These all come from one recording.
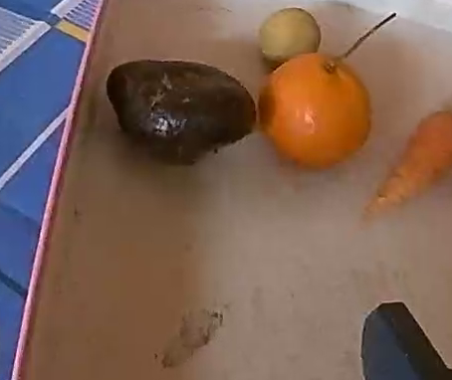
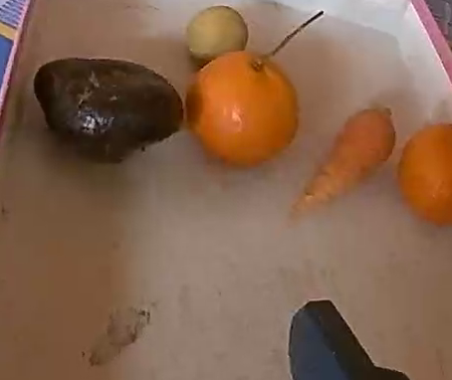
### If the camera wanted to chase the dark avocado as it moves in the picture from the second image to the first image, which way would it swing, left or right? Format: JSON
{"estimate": "right"}

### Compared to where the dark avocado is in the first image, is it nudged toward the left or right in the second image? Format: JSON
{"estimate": "left"}

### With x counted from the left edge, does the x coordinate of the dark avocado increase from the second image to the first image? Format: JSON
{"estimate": "yes"}

